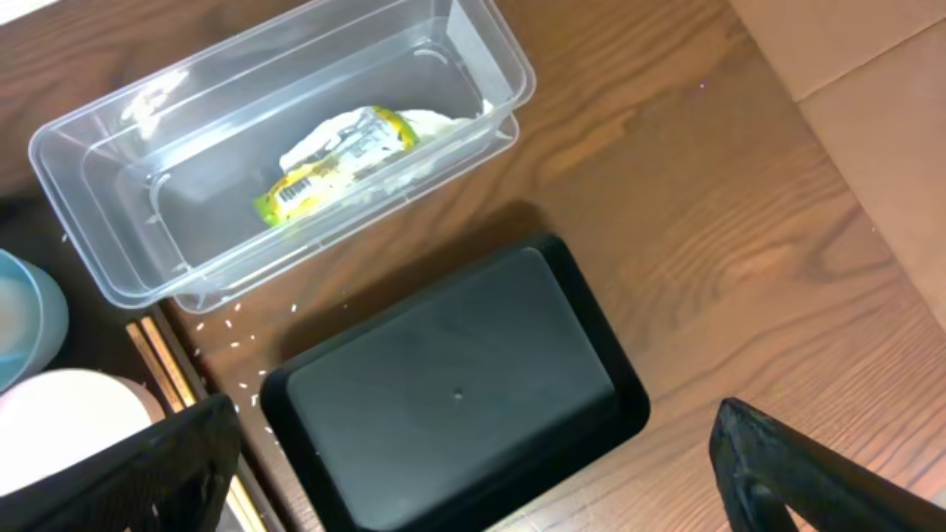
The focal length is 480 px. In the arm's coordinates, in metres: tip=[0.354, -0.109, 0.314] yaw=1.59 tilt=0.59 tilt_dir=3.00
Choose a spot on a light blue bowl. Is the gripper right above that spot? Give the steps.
Light blue bowl: at (31, 353)
Spot straight below the gripper: (428, 361)
Offset right in the image ≈ -0.284 m
Offset up in the image ≈ 0.006 m
Image right, in the arm's axes = (cos(yaw), sin(yaw)) = (cos(1.59), sin(1.59)) = (-0.019, 1.000)
Image up, in the arm's axes = (-sin(yaw), cos(yaw)) = (-1.000, -0.019)
Move = offset right · image right + offset up · image up = -0.284 · (-0.019, 1.000) + 0.006 · (-1.000, -0.019) = (-0.001, -0.284) m
New position = tip + move = (0.354, -0.109) + (-0.001, -0.284) = (0.353, -0.393) m
Distance to move = √((-0.001)² + (-0.284)²) = 0.284 m
Lined up (within 0.02 m)? 0.284 ≥ 0.02, so no
